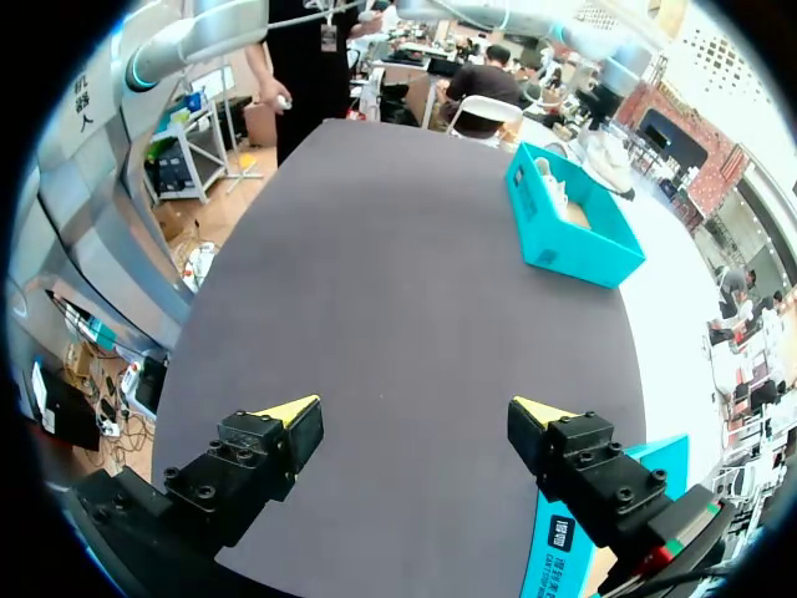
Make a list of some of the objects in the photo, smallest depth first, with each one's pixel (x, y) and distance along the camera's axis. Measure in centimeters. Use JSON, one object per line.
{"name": "turquoise storage bin", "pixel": [607, 254], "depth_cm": 46.2}
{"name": "white chair", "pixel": [485, 107], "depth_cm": 131.4}
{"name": "white chair", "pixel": [369, 105], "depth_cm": 162.4}

